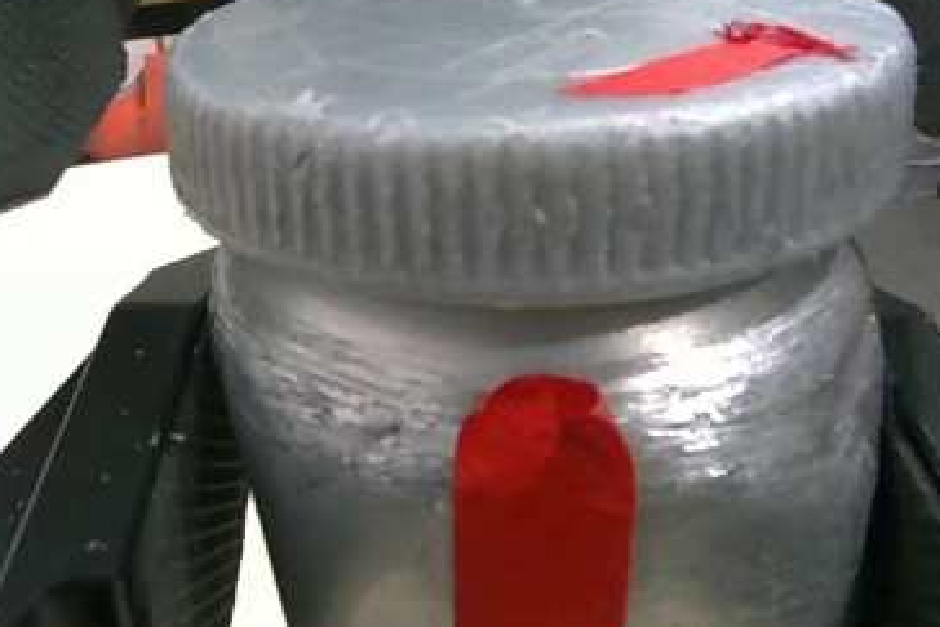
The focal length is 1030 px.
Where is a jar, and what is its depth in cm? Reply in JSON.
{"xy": [538, 445], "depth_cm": 5.8}
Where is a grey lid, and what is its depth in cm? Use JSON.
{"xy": [538, 171], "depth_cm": 5.3}
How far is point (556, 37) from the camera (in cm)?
6.7
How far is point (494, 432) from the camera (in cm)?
5.8
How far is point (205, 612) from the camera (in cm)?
7.4
